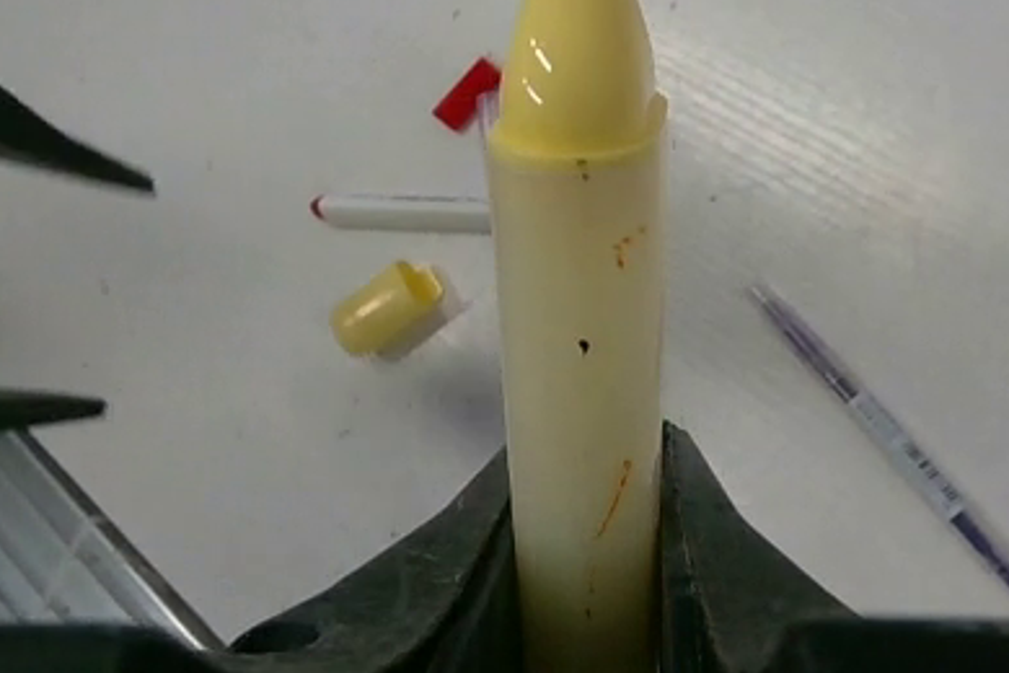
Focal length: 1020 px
Operator: If I want a cropped picture showing the blue pen near 873,418 without the stubby yellow pen near 575,143, should I cut from the right or left side?
A: left
B: right
Robot: A
Operator: If you nudge a selection box from the blue pen near 873,418 to the yellow cap near 379,314 on this image using arrow keys, do you press left or right?
A: left
B: right
Robot: A
Operator: Flicking between left and right images of a stereo camera here, which would appear to jump less: the blue pen near 873,418 or the stubby yellow pen near 575,143?
A: the blue pen
B: the stubby yellow pen
Robot: A
Operator: Shove the yellow cap near 379,314 toward the stubby yellow pen near 575,143: does it go left or right in this picture?
A: left
B: right
Robot: B
Operator: Discarding the one that sits lower in the picture, which of the stubby yellow pen near 575,143 or the blue pen near 873,418 is kept?
A: the blue pen
B: the stubby yellow pen
Robot: B
